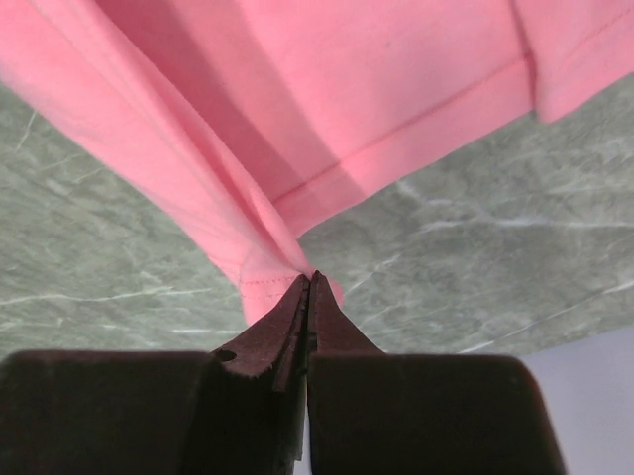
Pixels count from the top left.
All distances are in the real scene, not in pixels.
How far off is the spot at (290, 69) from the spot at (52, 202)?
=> Roughly 12.7 centimetres
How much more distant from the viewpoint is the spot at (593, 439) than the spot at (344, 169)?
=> Roughly 10.5 centimetres
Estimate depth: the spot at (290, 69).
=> Roughly 13.6 centimetres
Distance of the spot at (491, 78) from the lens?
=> Roughly 14.1 centimetres
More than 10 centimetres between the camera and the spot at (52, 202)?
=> Yes
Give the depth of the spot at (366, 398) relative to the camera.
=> Roughly 3.1 centimetres
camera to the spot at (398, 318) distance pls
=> Roughly 25.8 centimetres
